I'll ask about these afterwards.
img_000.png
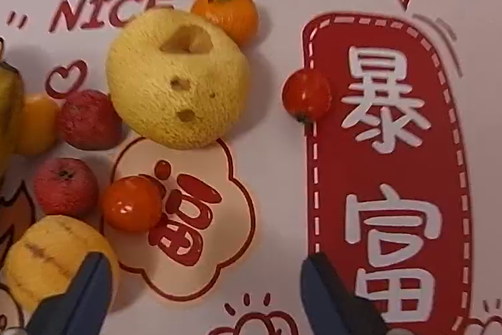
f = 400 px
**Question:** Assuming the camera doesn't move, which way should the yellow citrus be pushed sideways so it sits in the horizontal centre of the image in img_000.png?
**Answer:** right

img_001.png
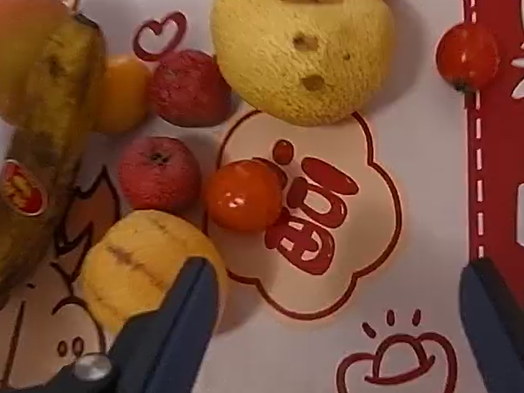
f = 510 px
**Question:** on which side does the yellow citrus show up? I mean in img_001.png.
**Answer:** left

